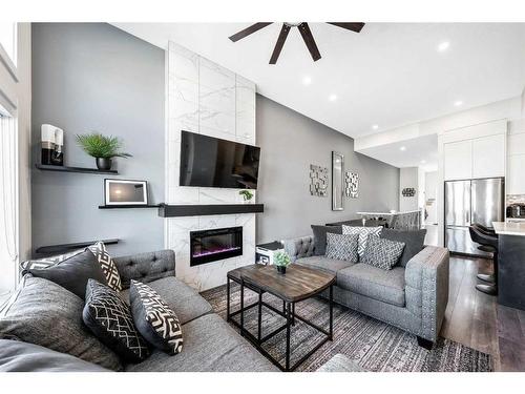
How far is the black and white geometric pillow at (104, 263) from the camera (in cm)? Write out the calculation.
Edges: (94, 243), (120, 291)
Physical span ≈ 42.3 cm
Span in the image = √((120 − 94)² + (291 − 243)²) = 55 px
Focal length ≈ 200 px
Depth = focal length × physical span / span in the image = 200 × 42.3 / 55 = 153.8 cm
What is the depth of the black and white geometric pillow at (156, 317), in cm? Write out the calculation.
Edges: (129, 287), (181, 350)
Physical span ≈ 40.9 cm
Span in the image = √((181 − 129)² + (350 − 287)²) = 82 px
Depth = focal length × physical span / span in the image = 200 × 40.9 / 82 = 99.8 cm
